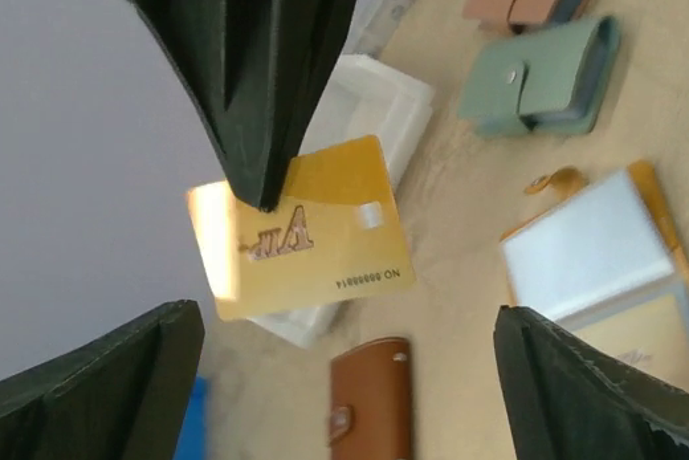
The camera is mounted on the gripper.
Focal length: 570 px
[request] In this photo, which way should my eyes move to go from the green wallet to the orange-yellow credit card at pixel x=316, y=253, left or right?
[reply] left
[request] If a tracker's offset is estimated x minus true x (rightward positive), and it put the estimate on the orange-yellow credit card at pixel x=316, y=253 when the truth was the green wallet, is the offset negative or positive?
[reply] negative
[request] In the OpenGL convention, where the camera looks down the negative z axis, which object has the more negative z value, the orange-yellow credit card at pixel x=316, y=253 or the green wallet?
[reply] the green wallet
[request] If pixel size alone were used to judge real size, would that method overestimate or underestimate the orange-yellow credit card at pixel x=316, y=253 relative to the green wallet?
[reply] overestimate
